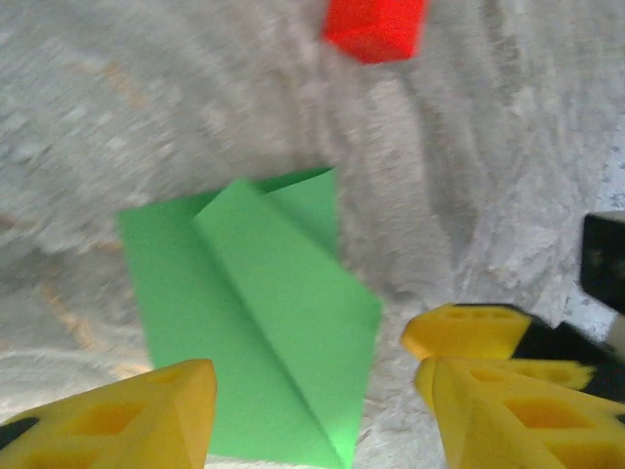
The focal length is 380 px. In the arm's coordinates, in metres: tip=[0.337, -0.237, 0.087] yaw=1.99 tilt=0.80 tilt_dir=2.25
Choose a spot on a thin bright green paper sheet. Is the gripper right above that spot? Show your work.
Thin bright green paper sheet: pixel (289, 351)
Going straight down, the gripper lands at: (185, 293)
Gap right in the picture ≈ 0.036 m
Gap up in the picture ≈ -0.032 m
Picture right, in the arm's axes = (cos(yaw), sin(yaw)) = (cos(1.99), sin(1.99)) = (-0.407, 0.913)
Picture up, in the arm's axes = (-sin(yaw), cos(yaw)) = (-0.913, -0.407)
Move = gap right × picture right + gap up × picture up = 0.036 × (-0.407, 0.913) + (-0.032) × (-0.913, -0.407) = (0.015, 0.046) m
New position = tip + move = (0.337, -0.237) + (0.015, 0.046) = (0.352, -0.191) m
Length of the move = √(0.015² + 0.046²) = 0.048 m
Lined up (within 0.02 m)? 0.048 ≥ 0.02, so no
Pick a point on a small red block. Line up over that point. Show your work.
Small red block: pixel (378, 31)
Going straight down, the gripper lands at: (185, 293)
Gap right in the picture ≈ 0.071 m
Gap up in the picture ≈ 0.095 m
Picture right, in the arm's axes = (cos(yaw), sin(yaw)) = (cos(1.99), sin(1.99)) = (-0.407, 0.913)
Picture up, in the arm's axes = (-sin(yaw), cos(yaw)) = (-0.913, -0.407)
Move = gap right × picture right + gap up × picture up = 0.071 × (-0.407, 0.913) + 0.095 × (-0.913, -0.407) = (-0.116, 0.026) m
New position = tip + move = (0.337, -0.237) + (-0.116, 0.026) = (0.221, -0.211) m
Length of the move = √((-0.116)² + 0.026²) = 0.119 m
Lined up before moving (within 0.02 m)? 0.119 ≥ 0.02, so no
